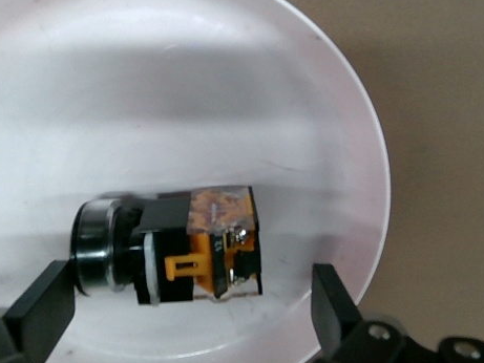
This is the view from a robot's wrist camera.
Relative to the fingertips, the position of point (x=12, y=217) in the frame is higher.
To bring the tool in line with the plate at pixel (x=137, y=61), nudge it left.
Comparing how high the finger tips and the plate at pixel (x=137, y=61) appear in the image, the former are lower.
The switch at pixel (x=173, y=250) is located 31 millimetres from the end effector's fingertips.
